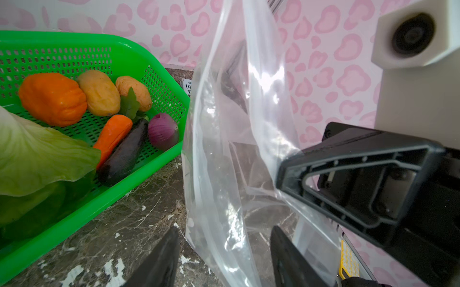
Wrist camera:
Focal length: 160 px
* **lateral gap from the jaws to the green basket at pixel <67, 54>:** Left: 10.5 inches.
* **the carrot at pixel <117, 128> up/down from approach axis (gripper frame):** Down: 0.9 inches.
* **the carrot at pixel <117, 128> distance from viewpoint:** 11.8 inches.
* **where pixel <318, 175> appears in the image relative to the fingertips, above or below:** Above.
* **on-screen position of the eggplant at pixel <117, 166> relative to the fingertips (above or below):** Above.
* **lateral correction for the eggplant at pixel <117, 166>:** Left.
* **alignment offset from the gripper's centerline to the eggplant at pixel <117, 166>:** Left: 6.8 inches, down: 2.5 inches.
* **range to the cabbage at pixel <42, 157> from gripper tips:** 8.9 inches.
